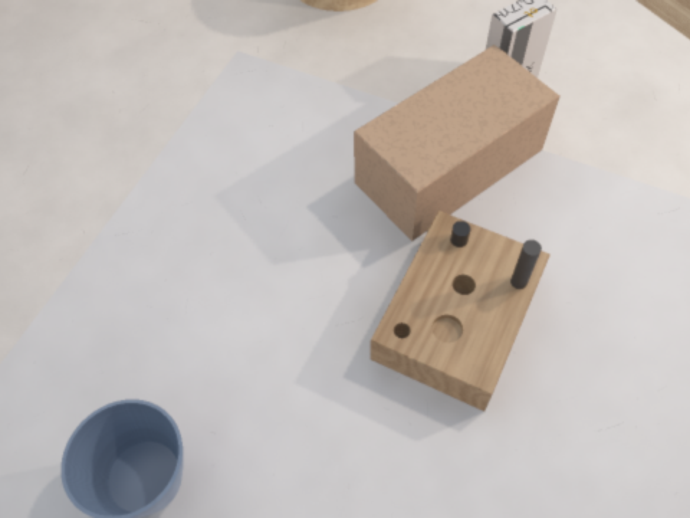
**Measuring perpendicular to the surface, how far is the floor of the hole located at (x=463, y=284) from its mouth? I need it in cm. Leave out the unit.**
1.7

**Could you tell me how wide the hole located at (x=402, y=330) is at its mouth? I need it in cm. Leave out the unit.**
1.0

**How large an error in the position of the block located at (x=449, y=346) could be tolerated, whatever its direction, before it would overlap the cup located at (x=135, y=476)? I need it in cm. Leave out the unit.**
11.0

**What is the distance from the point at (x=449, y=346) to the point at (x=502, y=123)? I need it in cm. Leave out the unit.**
14.3

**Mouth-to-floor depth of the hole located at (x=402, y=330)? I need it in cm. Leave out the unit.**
1.9

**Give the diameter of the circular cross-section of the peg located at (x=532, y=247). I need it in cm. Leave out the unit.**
1.0

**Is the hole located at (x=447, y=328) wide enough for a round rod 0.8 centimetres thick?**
yes

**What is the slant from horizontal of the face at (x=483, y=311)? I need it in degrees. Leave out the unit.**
0

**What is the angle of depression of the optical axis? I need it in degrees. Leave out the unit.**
59

